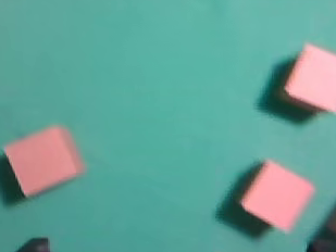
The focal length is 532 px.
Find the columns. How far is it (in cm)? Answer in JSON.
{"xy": [276, 194], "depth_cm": 29.2}
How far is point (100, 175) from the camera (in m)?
0.32
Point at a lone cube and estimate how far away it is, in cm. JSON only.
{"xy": [42, 160], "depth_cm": 28.9}
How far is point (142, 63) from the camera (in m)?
0.32
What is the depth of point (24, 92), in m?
0.32
